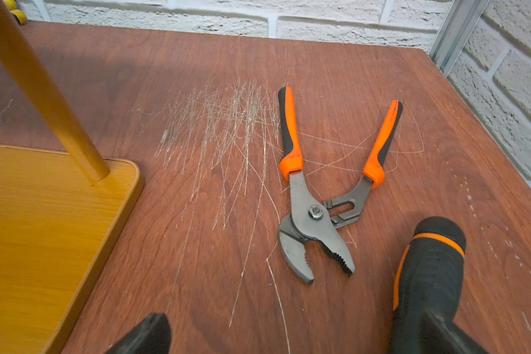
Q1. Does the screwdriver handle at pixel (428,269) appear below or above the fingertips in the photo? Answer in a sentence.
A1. The screwdriver handle at pixel (428,269) appears above the fingertips in the photo.

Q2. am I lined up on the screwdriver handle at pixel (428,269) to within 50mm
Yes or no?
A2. no

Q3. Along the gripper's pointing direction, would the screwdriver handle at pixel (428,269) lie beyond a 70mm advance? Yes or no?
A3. no

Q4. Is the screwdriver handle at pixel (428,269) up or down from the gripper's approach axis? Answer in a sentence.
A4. For pointing at the screwdriver handle at pixel (428,269), the required vertical shift in the tool frame is down.

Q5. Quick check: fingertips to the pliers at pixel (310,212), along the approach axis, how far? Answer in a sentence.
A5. The axial distance from the jaws to the pliers at pixel (310,212) is 94mm.

